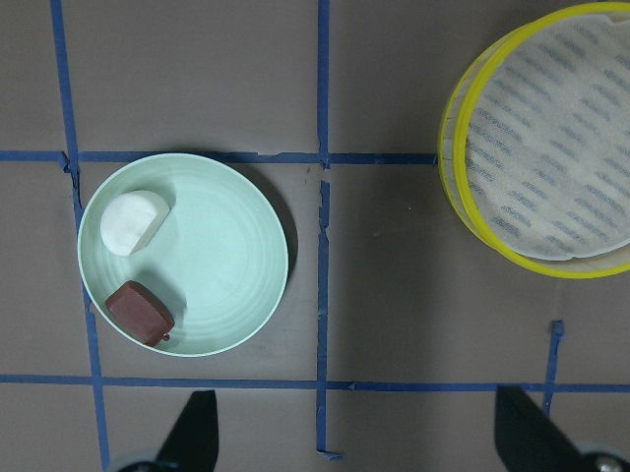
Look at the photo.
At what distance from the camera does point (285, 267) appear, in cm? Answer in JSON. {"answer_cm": 43.6}
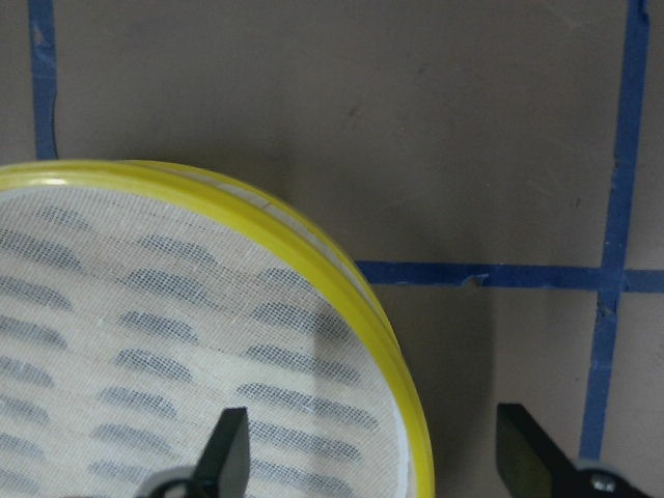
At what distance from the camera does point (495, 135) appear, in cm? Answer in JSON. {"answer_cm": 19.4}
